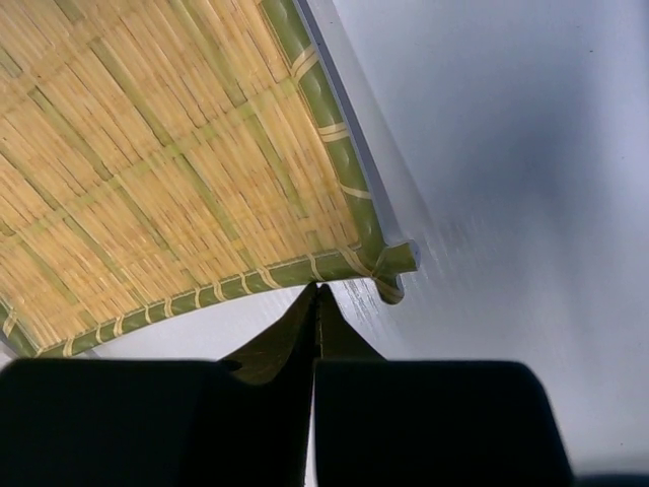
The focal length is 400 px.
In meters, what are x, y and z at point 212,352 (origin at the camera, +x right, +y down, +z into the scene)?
(-0.063, 0.058, 0.206)

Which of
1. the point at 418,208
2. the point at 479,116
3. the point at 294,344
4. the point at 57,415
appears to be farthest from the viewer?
the point at 418,208

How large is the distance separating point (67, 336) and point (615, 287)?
0.836ft

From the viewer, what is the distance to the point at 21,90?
0.141m

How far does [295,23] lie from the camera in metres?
0.112

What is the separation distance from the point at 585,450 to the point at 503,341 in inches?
3.19

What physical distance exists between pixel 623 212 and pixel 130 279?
0.641 ft

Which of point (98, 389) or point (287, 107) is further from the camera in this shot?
point (287, 107)

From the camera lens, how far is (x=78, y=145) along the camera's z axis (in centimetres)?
14.9

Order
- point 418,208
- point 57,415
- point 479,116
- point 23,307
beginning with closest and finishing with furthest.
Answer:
point 57,415
point 479,116
point 418,208
point 23,307

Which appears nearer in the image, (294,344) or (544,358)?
(294,344)

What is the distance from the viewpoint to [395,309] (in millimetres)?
165

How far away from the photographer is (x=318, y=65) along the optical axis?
0.116m

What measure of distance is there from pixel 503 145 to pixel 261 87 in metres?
0.076

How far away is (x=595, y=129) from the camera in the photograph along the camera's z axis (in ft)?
0.369

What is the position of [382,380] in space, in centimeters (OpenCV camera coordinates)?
(0.4, 1.2, 3.3)

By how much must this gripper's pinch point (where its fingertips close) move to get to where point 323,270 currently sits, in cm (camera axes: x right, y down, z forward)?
(0.2, -0.8, 0.3)

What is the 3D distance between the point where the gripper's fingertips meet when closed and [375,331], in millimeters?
40

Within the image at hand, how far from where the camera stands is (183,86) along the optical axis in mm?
129

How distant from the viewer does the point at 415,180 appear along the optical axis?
132 mm

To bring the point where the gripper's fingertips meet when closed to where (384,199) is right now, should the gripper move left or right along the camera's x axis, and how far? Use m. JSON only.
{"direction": "right", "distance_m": 0.024}

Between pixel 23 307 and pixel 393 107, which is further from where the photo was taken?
pixel 23 307

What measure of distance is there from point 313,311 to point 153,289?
104mm

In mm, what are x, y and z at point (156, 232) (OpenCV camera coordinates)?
(-73, -3, 165)

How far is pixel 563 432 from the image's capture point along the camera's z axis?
0.183 metres

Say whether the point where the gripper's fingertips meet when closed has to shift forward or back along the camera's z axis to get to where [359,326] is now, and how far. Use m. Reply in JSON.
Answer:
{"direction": "forward", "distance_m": 0.024}

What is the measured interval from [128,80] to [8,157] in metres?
0.071
